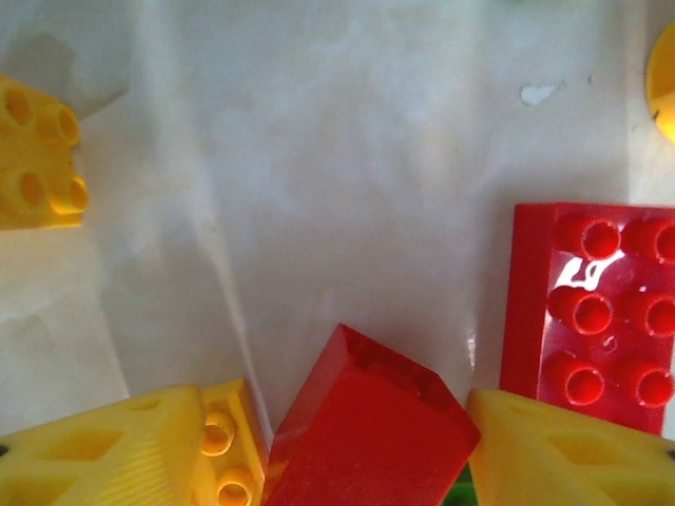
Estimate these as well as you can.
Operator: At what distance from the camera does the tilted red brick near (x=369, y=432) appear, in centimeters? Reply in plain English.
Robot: The camera sees the tilted red brick near (x=369, y=432) at a depth of 8.3 centimeters.
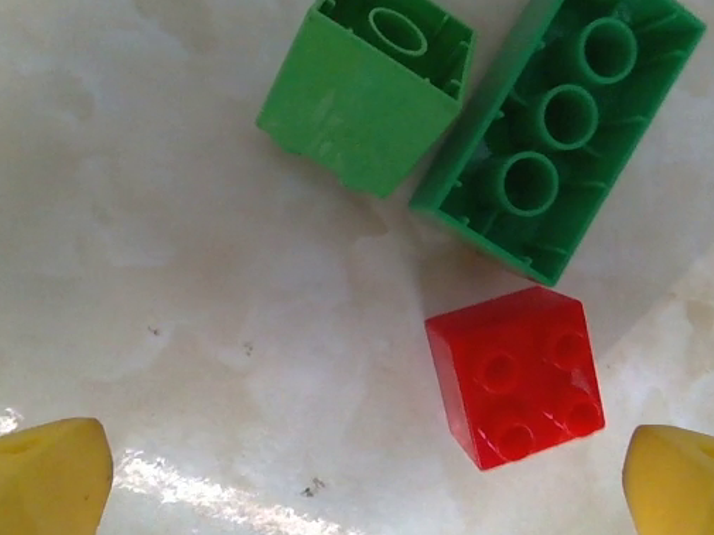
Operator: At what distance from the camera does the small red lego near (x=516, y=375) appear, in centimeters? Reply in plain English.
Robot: The camera sees the small red lego near (x=516, y=375) at a depth of 11.8 centimeters.
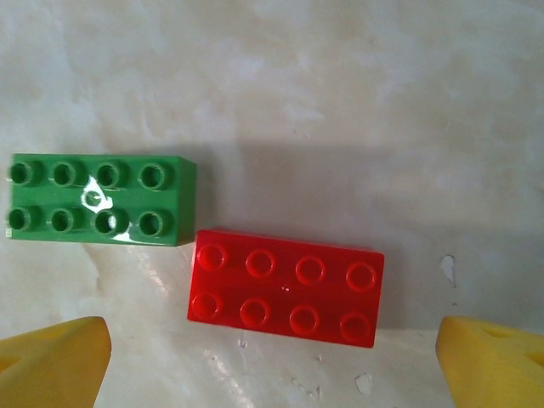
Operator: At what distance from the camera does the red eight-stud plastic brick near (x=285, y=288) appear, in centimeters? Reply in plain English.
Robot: The camera sees the red eight-stud plastic brick near (x=285, y=288) at a depth of 11.0 centimeters.
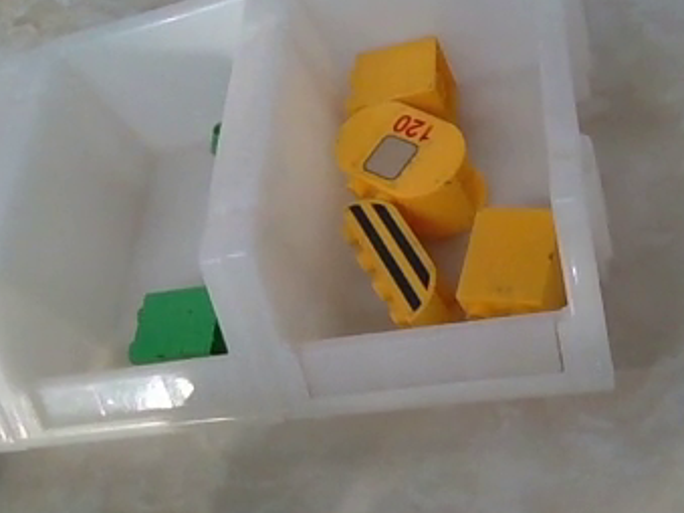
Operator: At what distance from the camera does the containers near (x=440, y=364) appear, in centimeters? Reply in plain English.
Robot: The camera sees the containers near (x=440, y=364) at a depth of 26.4 centimeters.
